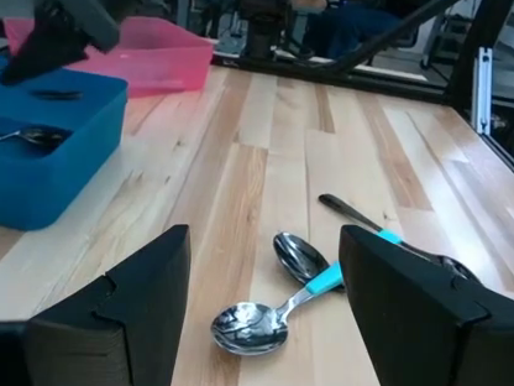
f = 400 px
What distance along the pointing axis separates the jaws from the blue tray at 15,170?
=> Around 0.16 metres.
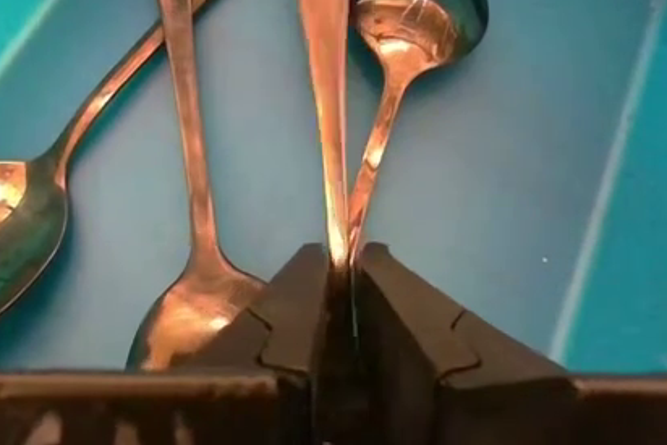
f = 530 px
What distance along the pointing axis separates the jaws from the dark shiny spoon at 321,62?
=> Around 0.04 metres.
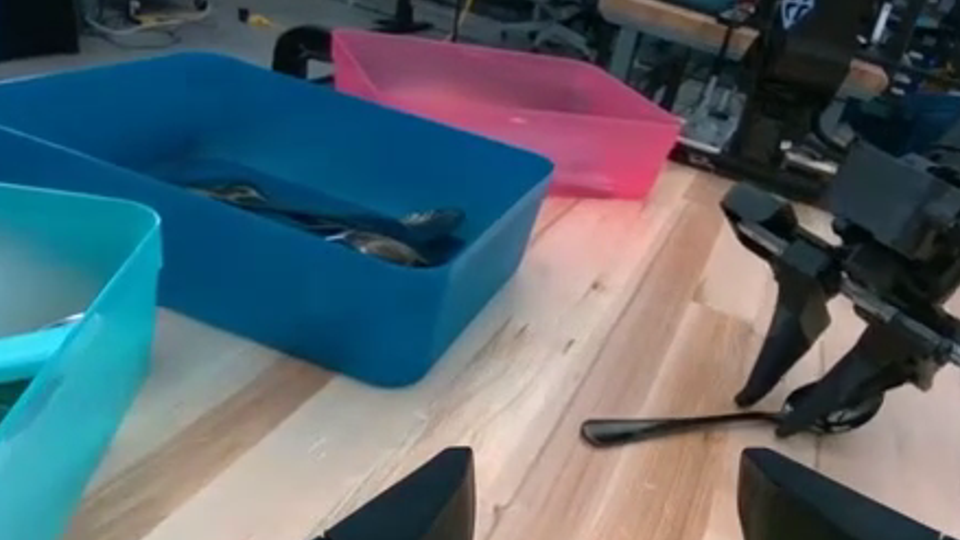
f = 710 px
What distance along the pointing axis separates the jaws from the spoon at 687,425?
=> Around 0.21 metres.
